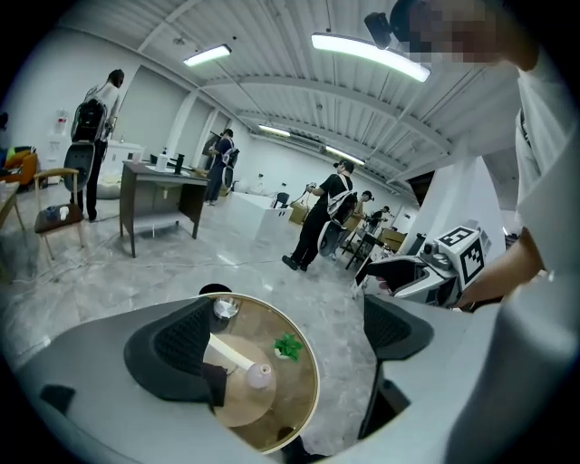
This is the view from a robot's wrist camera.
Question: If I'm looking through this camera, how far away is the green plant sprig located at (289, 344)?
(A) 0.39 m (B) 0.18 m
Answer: A

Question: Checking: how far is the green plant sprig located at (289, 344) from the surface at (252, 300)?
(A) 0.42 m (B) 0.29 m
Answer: B

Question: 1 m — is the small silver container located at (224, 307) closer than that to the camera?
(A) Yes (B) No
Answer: A

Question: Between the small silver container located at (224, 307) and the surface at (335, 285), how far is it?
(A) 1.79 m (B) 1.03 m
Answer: A

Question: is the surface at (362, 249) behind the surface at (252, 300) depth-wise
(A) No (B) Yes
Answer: B

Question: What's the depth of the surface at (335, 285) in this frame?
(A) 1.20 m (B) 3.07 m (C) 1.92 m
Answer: C

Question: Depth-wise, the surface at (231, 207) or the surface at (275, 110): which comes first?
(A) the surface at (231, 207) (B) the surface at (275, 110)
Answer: A

